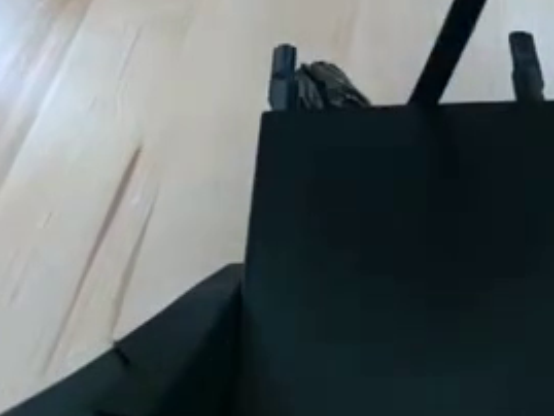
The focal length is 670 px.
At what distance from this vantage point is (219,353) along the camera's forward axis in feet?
0.262

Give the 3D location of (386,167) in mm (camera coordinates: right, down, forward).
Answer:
(17, -6, 100)

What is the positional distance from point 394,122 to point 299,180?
0.059 feet

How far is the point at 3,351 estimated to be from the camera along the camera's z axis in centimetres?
15.7

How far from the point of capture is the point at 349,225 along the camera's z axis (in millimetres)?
95

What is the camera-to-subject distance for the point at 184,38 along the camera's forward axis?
20.7 cm

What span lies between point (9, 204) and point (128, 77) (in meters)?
0.050

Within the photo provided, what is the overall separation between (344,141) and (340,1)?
11.4cm

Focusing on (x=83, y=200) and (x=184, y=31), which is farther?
(x=184, y=31)

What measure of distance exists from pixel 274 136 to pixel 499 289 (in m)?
0.042

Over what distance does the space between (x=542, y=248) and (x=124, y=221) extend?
0.111 meters

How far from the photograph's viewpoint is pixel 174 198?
17.2 centimetres

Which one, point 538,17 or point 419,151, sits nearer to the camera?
point 419,151

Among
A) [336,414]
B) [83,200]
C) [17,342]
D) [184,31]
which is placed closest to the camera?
[336,414]

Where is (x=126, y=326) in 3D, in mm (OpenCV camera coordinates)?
(-33, 26, 154)

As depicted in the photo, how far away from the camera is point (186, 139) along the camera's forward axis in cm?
18.3

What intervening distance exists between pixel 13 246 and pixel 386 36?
0.377 ft

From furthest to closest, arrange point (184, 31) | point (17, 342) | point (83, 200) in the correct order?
point (184, 31)
point (83, 200)
point (17, 342)

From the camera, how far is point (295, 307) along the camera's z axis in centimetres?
8.9

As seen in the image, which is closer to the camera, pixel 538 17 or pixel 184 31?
pixel 538 17

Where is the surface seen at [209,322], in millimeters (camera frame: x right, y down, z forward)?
(-8, 14, 82)

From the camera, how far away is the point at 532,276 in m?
0.086

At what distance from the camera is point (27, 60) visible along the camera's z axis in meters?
0.215
